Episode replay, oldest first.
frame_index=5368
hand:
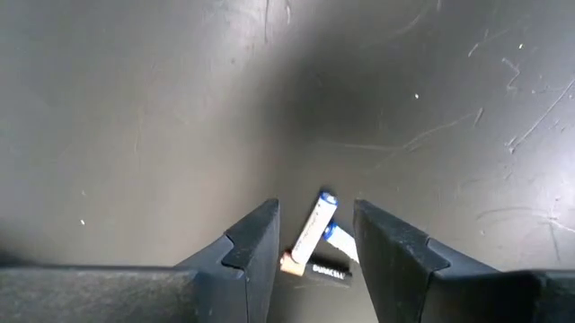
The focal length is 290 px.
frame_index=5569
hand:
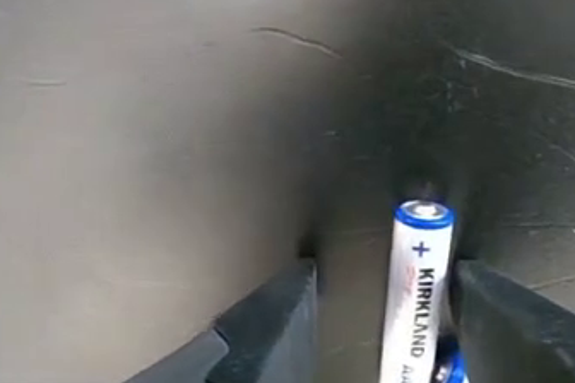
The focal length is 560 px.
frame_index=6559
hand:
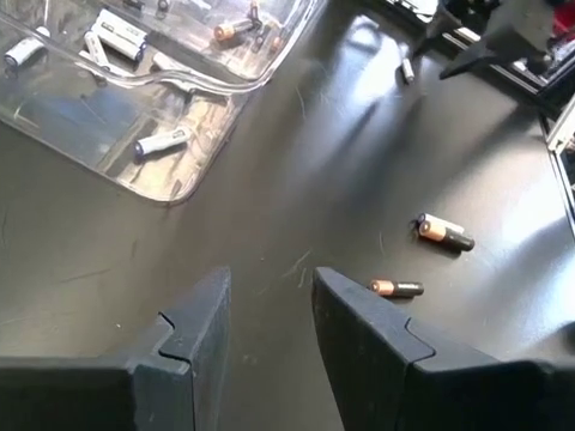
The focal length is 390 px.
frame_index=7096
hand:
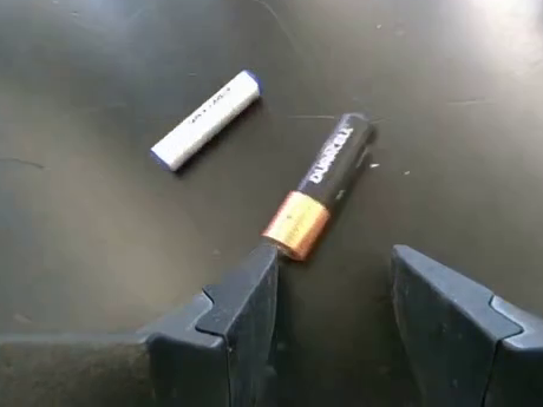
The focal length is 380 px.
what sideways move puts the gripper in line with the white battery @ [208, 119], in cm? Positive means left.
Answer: 4.0
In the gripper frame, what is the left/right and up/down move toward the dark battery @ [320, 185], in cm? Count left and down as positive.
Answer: (0.4, -1.9)
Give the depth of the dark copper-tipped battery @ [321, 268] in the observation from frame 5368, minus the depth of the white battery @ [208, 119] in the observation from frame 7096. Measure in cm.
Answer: 3.9
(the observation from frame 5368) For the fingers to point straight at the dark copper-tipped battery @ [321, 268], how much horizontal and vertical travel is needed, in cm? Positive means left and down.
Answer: (-0.7, 5.7)
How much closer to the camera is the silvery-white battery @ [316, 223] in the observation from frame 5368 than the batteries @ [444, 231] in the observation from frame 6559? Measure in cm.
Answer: 16.6
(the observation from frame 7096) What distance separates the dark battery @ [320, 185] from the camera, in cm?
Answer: 11.6
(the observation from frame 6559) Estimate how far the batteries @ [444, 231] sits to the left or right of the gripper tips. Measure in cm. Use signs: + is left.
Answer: -16.3
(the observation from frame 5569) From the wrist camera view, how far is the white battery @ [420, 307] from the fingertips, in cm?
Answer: 0.9
